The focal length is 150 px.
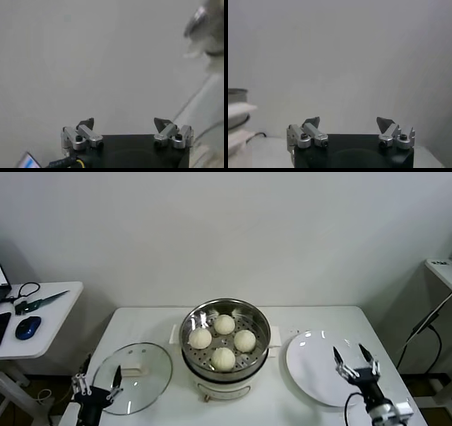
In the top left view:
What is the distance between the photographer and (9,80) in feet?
2.416

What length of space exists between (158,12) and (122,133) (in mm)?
535

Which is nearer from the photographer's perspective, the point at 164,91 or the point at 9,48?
the point at 164,91

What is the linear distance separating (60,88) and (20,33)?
1.038 ft

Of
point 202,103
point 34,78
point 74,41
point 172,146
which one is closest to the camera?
point 172,146

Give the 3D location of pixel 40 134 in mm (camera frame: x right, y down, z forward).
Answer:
(-353, 251, 742)

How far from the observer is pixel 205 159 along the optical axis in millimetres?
282

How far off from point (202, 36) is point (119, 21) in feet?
1.346

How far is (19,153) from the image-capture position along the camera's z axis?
77.0cm

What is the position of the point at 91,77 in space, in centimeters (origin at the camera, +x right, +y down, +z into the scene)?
(-9.3, -2.7, 67.1)

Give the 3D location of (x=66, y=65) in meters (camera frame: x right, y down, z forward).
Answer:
(-0.208, -0.083, 0.684)

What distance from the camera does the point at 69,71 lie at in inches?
26.94

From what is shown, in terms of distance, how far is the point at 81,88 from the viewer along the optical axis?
0.684 meters

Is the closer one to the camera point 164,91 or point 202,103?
point 202,103

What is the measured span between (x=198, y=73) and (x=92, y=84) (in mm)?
449

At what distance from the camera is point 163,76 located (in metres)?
0.621

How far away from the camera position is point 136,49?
62.6 centimetres

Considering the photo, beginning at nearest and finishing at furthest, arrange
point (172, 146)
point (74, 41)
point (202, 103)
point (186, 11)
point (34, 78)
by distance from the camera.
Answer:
point (172, 146), point (202, 103), point (186, 11), point (74, 41), point (34, 78)

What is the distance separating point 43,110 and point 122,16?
1.834 ft

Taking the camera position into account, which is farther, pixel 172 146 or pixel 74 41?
pixel 74 41

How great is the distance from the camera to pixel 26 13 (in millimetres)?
690

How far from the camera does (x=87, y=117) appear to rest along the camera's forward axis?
69.3cm

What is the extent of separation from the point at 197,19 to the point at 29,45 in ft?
2.249
